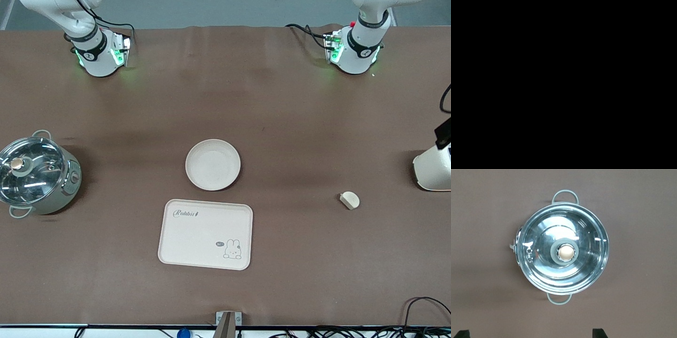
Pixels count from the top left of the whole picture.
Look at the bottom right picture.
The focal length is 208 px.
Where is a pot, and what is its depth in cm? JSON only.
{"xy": [562, 255], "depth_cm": 48.9}
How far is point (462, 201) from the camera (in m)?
0.64
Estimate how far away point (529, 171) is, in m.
0.63
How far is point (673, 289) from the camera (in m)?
0.71
